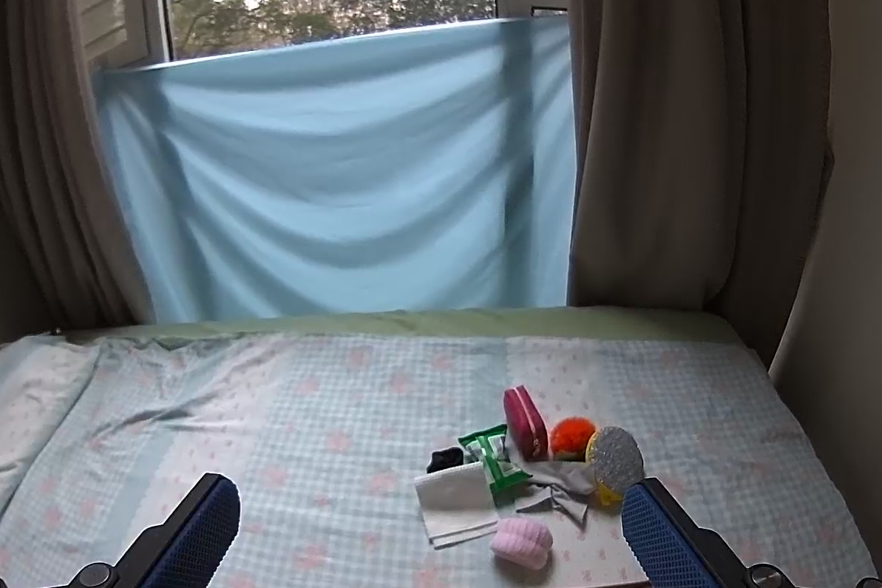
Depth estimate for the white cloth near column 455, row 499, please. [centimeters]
60.1 cm.
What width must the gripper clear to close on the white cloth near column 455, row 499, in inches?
3.9 in.
